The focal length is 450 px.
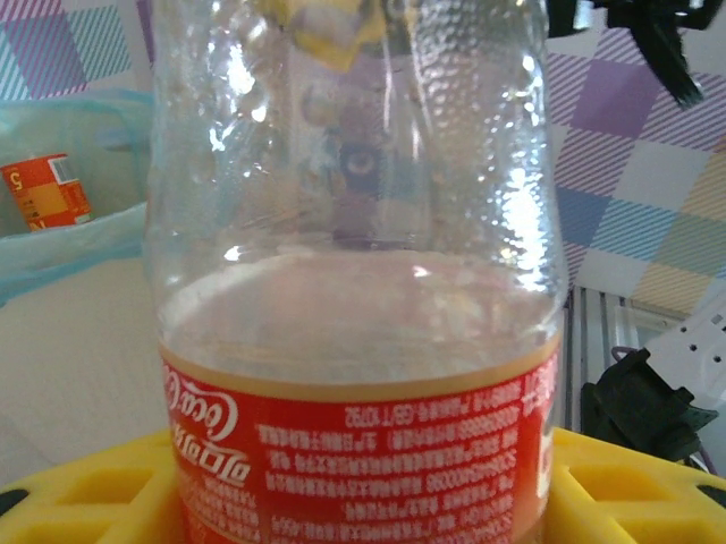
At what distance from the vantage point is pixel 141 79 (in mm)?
721

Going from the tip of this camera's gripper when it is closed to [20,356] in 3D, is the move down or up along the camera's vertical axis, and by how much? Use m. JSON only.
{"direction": "down", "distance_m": 0.024}

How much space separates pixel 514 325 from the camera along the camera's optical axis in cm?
5.7

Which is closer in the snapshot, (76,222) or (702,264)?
(76,222)

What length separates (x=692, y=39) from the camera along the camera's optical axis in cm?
50.5

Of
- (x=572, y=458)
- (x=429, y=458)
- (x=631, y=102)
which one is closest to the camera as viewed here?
(x=429, y=458)

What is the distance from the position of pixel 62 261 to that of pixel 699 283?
0.794 metres

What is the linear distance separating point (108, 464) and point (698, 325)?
0.448 metres

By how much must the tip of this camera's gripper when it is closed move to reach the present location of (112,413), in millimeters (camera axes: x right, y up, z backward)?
(-214, -87, -294)

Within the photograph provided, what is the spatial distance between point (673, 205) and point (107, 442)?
746mm

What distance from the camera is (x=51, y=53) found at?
0.577m

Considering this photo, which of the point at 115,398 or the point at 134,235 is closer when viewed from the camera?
the point at 134,235

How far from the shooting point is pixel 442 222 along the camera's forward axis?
2.65 inches

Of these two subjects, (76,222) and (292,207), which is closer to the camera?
(292,207)

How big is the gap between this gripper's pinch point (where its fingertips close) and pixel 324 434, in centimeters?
4.7

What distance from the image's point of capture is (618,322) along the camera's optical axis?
0.668 meters

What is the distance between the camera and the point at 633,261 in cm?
67.8

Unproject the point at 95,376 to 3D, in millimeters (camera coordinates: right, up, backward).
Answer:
(-207, -82, -350)

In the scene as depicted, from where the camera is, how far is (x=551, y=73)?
579mm

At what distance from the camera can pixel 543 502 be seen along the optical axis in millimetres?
61

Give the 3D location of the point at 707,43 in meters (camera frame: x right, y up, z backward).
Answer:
(0.399, 0.262, -0.503)

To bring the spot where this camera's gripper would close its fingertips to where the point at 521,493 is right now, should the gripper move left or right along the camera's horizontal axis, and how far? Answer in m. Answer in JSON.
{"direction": "right", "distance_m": 0.020}

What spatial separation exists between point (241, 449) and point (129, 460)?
0.032 meters

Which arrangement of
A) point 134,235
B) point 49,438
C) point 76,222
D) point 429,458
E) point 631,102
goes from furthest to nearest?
1. point 631,102
2. point 76,222
3. point 49,438
4. point 134,235
5. point 429,458

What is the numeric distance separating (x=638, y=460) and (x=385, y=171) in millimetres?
61

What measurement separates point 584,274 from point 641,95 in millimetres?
281

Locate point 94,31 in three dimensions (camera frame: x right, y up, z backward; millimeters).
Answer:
(-371, 344, -624)
